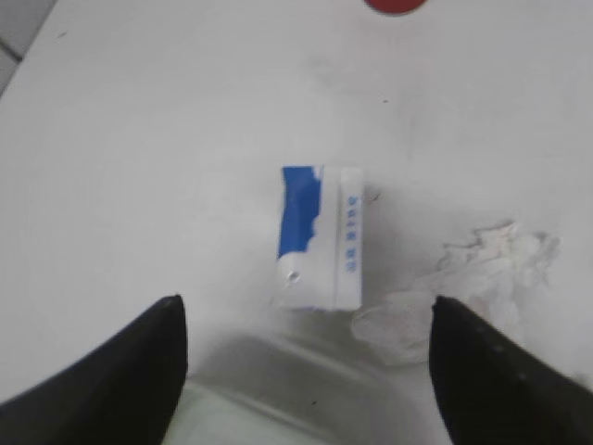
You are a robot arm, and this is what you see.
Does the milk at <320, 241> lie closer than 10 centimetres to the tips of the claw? yes
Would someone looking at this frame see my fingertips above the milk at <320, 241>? no
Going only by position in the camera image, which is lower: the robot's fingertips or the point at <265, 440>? the point at <265, 440>
